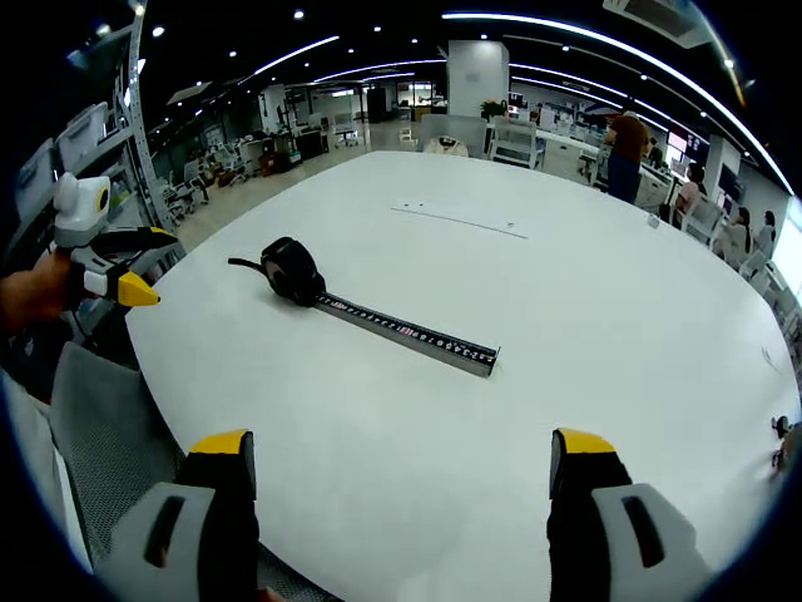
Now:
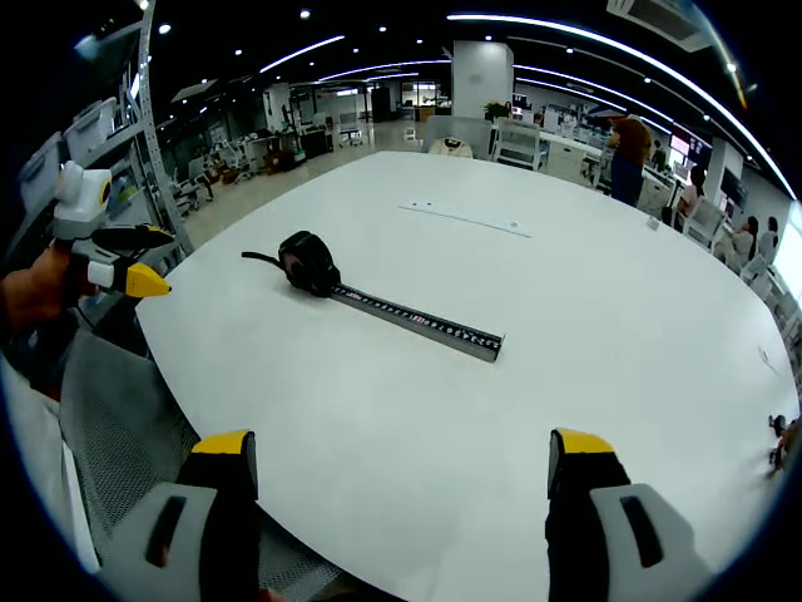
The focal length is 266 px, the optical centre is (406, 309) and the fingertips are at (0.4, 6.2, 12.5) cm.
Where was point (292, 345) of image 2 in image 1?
[275, 358]
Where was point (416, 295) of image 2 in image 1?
[405, 303]
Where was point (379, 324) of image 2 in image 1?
[366, 335]
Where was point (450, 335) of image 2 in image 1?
[441, 348]
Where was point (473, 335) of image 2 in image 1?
[465, 348]
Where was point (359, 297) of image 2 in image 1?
[344, 307]
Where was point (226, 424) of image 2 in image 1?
[221, 427]
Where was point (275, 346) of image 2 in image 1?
[257, 359]
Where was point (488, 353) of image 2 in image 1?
[482, 368]
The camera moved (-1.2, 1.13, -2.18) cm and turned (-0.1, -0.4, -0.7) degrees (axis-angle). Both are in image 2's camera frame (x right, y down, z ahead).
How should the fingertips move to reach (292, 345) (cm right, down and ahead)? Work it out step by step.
Same point in image 1: (275, 358)
Lens distortion: too large to triangulate
Estimated depth ≈ 31.1 cm
Right of the camera ≈ -14.3 cm
Down from the camera ≈ 4.5 cm
Offset = (right, down, depth) − fingertips = (-14.3, 4.5, 31.1) − (0.4, 6.2, 12.5) = (-14.7, -1.7, 18.6) cm
Would closing now pinch that exact spot? no
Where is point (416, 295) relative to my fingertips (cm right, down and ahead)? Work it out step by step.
Same point in image 1: (405, 303)
Lens distortion: small
With the camera's turn undone = (405, 303) rotated by (0.1, 0.4, 0.7) degrees = (407, 303)
Parallax in x = 407 − 416 = -9 px, too small to triangulate
Estimated depth ≈ 36.6 cm
Right of the camera = (x − centre x) × depth ÷ focal length = (416 − 406) × 36.6 ÷ 266 = 1.4 cm
Down from the camera = (y − centre y) × depth ÷ focal length = (295 − 309) × 36.6 ÷ 266 = -1.9 cm
Offset = (right, down, depth) − fingertips = (1.4, -1.9, 36.6) − (0.4, 6.2, 12.5) = (1.0, -8.1, 24.1) cm
Would closing now pinch that exact spot? no
